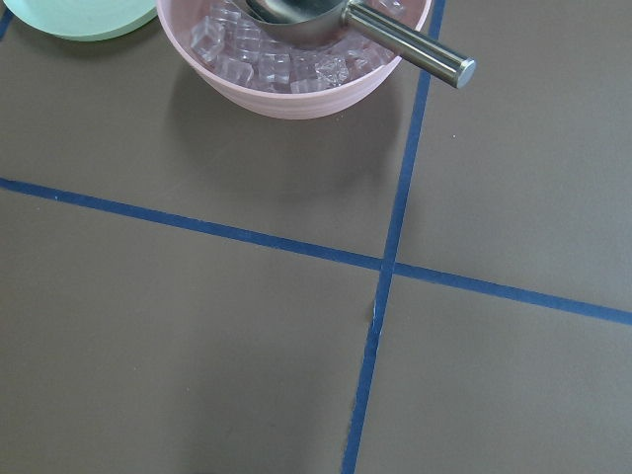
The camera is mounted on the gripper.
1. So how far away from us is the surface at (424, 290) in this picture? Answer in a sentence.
The surface at (424, 290) is at a depth of 367 mm.
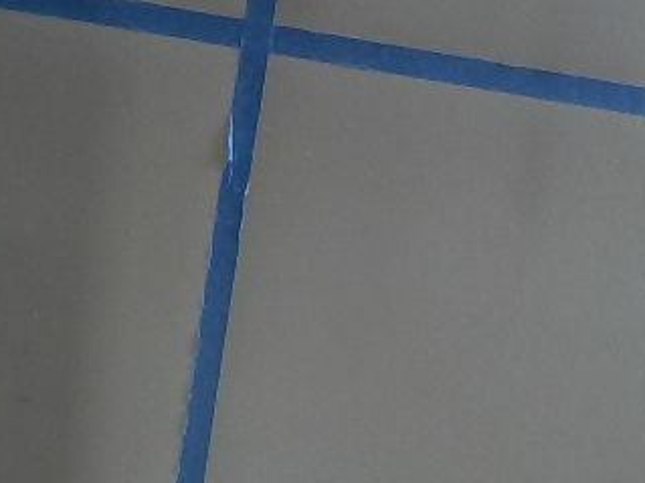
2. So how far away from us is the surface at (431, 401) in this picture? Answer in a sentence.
The surface at (431, 401) is at a depth of 339 mm.
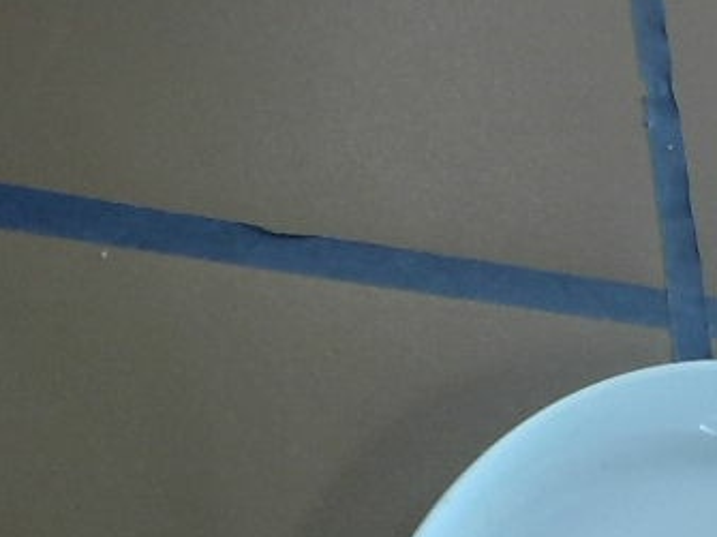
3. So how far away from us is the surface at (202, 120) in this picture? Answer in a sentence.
The surface at (202, 120) is at a depth of 215 mm.
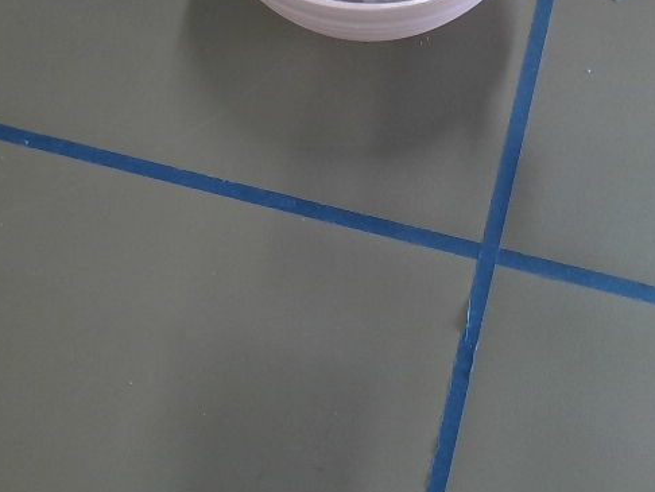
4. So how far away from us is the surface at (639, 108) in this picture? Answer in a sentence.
The surface at (639, 108) is at a depth of 368 mm.
